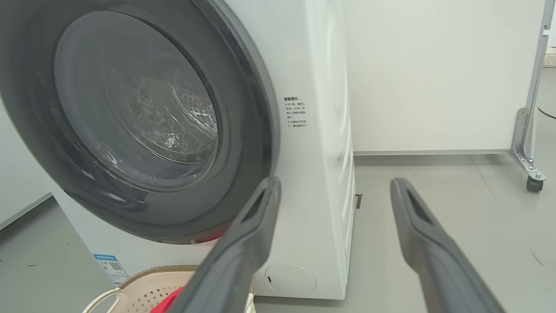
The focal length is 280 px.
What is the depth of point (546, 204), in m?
0.785
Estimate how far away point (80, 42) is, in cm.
36.6
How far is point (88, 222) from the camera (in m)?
0.576
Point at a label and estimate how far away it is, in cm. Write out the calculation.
Pixel: (294, 106)
Opposite edges: (294, 97), (296, 127)
Apparent span = √((296 − 294)² + (127 − 97)²) = 30 px
Real span ≈ 4.2 cm
Depth = focal length × real span ÷ apparent span = 280 × 4.2 ÷ 30 = 39.2 cm
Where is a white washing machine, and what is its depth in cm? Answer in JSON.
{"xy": [160, 59], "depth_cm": 39.4}
